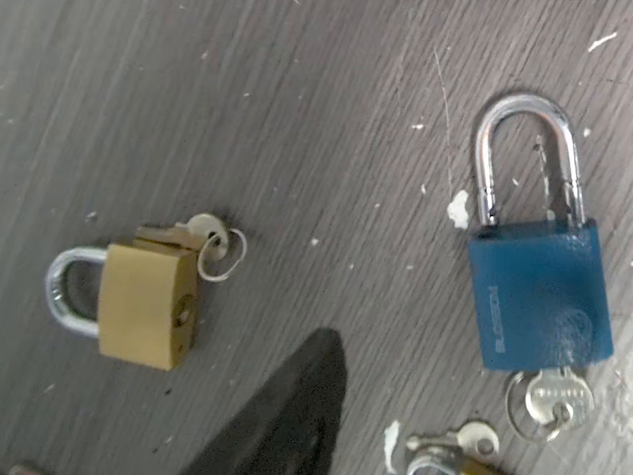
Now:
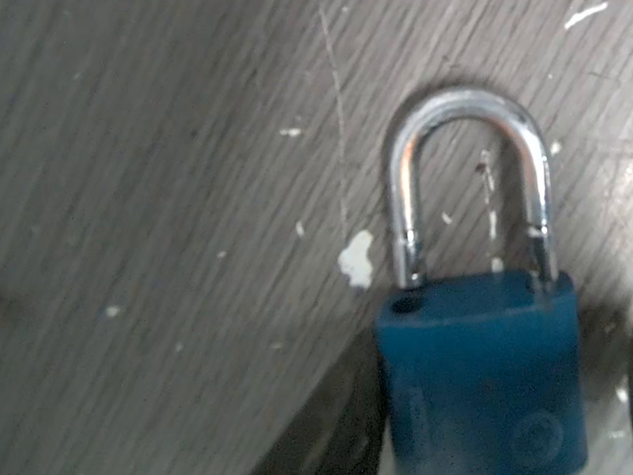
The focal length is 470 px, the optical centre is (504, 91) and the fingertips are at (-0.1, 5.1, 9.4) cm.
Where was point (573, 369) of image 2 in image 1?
[598, 279]
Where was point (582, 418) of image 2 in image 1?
[608, 318]
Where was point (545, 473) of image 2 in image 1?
[581, 355]
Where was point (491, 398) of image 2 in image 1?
[541, 295]
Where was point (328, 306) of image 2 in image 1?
[441, 241]
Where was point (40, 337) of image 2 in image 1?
[275, 257]
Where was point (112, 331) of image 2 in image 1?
[314, 254]
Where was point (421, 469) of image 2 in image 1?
[497, 344]
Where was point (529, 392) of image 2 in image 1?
[567, 293]
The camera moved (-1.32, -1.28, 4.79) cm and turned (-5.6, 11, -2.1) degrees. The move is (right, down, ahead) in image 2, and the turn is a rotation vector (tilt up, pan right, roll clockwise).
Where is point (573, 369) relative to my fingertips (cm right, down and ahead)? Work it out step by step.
Match in image 1: (598, 279)
Lens distortion: small
With the camera's turn undone = (598, 279) rotated by (5.6, -11, 2.1) degrees = (499, 226)
Shift in y = 226 − 369 = -143 px
Pixels from centre = 226 − 91 = 135 px
Depth = (focal length × move down − pixels from centre × move ahead) ÷ shift = (470 × (-1.28) − 135 × 4.79) ÷ (-143) = (-601.6 − 646.65) ÷ (-143) = -1248.25 ÷ (-143) = 8.7 cm
Right of the camera ≈ 1.3 cm
Down from the camera ≈ 4.8 cm
From the fingertips = (right, down, depth) − fingertips = (1.3, 4.8, 8.7) − (-0.1, 5.1, 9.4) = (1.4, -0.3, -0.7) cm
Between the fingers? yes
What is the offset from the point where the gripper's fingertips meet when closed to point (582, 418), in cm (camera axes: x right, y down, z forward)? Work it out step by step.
Match in image 1: (608, 318)
Lens distortion: small
With the camera's turn undone = (608, 318) rotated by (5.6, -11, 2.1) degrees = (507, 261)
Shift in y = 261 − 418 = -157 px
Pixels from centre = 261 − 91 = 170 px
Depth = (focal length × move down − pixels from centre × move ahead) ÷ shift = (470 × (-1.28) − 170 × 4.79) ÷ (-157) = (-601.6 − 814.3) ÷ (-157) = -1415.9 ÷ (-157) = 9.0 cm
Right of the camera ≈ 1.5 cm
Down from the camera ≈ 5.9 cm
From the fingertips = (right, down, depth) − fingertips = (1.5, 5.9, 9.0) − (-0.1, 5.1, 9.4) = (1.6, 0.8, -0.4) cm
Between the fingers? yes
